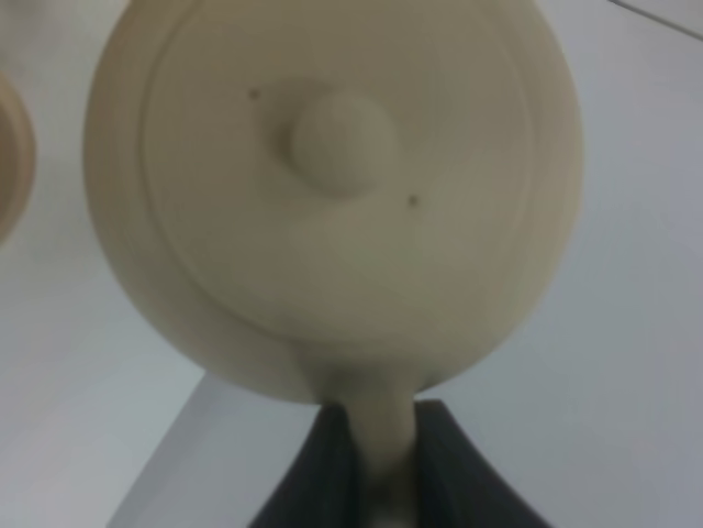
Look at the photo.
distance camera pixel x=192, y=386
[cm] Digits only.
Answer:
34.6
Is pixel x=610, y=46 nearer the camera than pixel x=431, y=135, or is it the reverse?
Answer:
pixel x=431, y=135
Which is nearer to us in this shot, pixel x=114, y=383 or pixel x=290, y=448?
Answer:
pixel x=114, y=383
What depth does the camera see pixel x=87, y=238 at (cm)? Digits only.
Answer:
23.4
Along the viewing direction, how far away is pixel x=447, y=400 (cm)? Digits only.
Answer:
33.7
